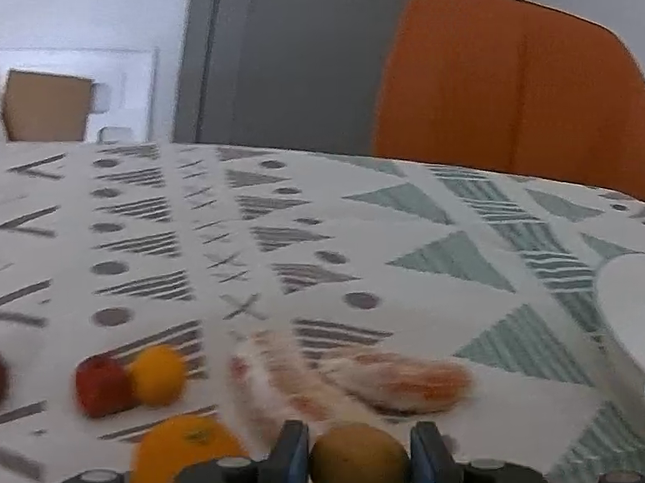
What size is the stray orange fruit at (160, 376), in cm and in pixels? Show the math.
True size ≈ 2.4 cm
Opposite edges: (150, 346), (169, 403)
Size in the image = √((169 − 150)² + (403 − 346)²) = 60 px
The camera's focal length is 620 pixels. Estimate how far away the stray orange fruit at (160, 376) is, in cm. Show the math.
Distance from the camera = focal length × true size / size in the image = 620 × 2.4 / 60 = 24.8 cm
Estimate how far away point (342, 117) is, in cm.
170.7
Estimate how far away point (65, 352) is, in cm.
24.2
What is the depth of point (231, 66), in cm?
154.1
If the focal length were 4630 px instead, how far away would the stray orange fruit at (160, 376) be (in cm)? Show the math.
Distance from the camera = focal length × true size / size in the image = 4630 × 2.4 / 60 = 185.2 cm
